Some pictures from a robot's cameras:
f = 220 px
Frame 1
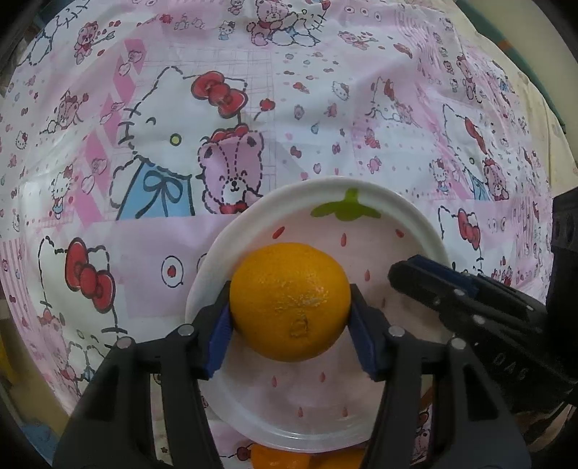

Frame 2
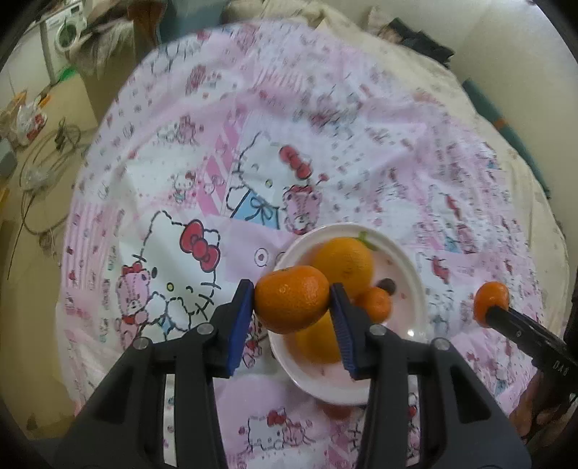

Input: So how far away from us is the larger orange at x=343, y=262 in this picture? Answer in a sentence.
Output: The range from the camera to the larger orange at x=343, y=262 is 196mm.
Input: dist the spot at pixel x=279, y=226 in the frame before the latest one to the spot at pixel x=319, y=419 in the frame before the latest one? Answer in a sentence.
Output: distance from the spot at pixel x=279, y=226 in the frame before the latest one to the spot at pixel x=319, y=419 in the frame before the latest one is roughly 146mm
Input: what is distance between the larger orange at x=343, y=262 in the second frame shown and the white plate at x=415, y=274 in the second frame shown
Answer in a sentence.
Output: The segment joining the larger orange at x=343, y=262 in the second frame shown and the white plate at x=415, y=274 in the second frame shown has a length of 124mm.
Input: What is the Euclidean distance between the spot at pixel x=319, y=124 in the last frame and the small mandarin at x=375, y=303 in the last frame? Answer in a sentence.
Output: A string stretched from the spot at pixel x=319, y=124 in the last frame to the small mandarin at x=375, y=303 in the last frame would measure 275mm.
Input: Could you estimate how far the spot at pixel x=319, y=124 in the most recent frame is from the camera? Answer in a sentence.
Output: Measured from the camera, the spot at pixel x=319, y=124 in the most recent frame is 326mm away.
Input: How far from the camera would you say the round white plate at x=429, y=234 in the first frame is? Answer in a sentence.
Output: Along the camera's viewing axis, the round white plate at x=429, y=234 in the first frame is 149mm out.
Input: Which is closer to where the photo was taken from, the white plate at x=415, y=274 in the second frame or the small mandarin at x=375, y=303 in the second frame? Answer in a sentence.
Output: In the comparison between the white plate at x=415, y=274 in the second frame and the small mandarin at x=375, y=303 in the second frame, the closer to the camera is the small mandarin.
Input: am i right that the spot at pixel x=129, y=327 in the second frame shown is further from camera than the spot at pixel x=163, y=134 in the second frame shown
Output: no
